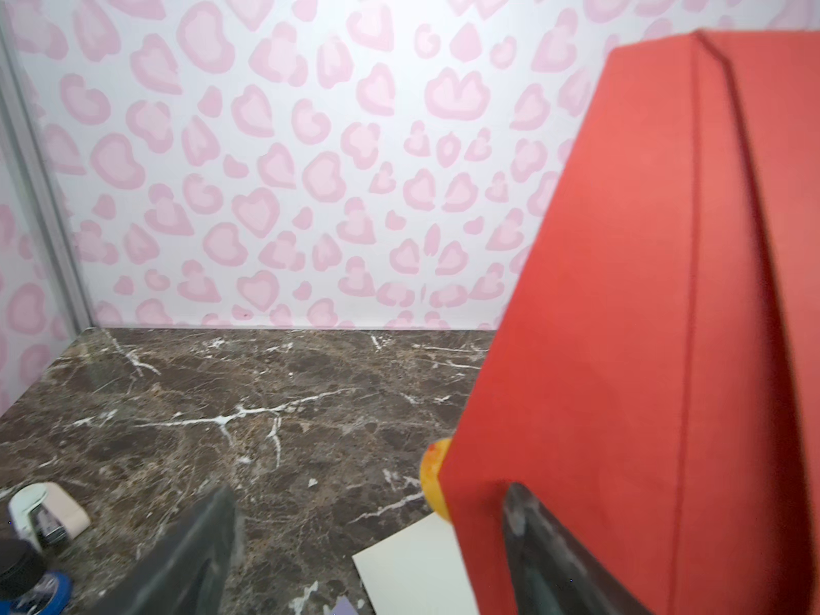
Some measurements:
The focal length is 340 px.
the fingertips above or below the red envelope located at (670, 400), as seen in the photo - below
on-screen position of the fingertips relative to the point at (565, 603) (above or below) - above
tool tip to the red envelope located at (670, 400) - 75 mm
